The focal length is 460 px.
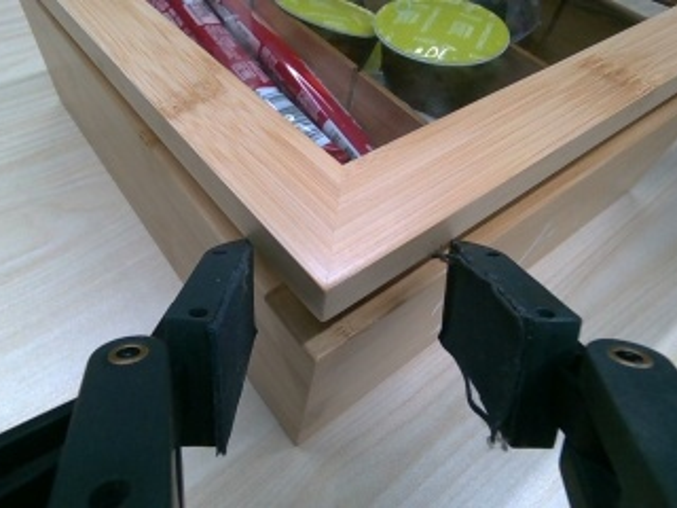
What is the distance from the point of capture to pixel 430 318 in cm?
14.3

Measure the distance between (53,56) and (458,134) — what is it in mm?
196

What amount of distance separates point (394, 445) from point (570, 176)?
0.107m

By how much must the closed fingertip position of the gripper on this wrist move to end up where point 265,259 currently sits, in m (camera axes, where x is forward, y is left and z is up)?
(-0.018, 0.019, 0.006)

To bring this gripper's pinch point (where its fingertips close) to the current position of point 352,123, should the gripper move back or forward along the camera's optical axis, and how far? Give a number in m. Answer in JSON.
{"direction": "forward", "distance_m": 0.050}

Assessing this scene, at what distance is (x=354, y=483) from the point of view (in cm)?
15.6

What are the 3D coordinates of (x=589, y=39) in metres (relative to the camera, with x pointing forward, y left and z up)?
(0.231, -0.123, 0.106)

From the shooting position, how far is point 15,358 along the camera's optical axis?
16.4cm

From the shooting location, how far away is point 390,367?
16.6cm

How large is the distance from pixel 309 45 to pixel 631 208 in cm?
19.3

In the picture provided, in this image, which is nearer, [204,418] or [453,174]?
[204,418]

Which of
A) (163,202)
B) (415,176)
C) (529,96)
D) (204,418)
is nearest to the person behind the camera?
(204,418)

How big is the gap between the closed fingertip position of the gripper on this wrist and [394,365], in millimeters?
65

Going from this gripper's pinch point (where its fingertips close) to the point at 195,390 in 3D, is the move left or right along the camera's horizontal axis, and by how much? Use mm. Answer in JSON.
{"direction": "left", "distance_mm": 26}

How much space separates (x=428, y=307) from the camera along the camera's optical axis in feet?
0.416

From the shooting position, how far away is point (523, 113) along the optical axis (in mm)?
117

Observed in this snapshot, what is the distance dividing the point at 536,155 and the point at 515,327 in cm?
4.8

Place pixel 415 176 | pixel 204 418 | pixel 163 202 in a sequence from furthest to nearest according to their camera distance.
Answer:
pixel 163 202, pixel 415 176, pixel 204 418

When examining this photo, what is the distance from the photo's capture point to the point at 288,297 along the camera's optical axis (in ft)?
0.317

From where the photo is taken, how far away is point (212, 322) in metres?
0.069

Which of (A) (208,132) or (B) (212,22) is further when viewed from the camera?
(B) (212,22)

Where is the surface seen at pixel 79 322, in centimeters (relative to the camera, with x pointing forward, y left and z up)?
(17.5, 10.3, -2.7)

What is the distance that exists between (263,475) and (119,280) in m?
0.099

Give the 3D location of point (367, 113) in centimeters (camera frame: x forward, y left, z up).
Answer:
(16.7, -1.0, 5.1)

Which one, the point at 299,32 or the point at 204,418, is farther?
the point at 299,32

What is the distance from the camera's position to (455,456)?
6.54 inches

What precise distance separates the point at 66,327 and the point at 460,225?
15.5 cm
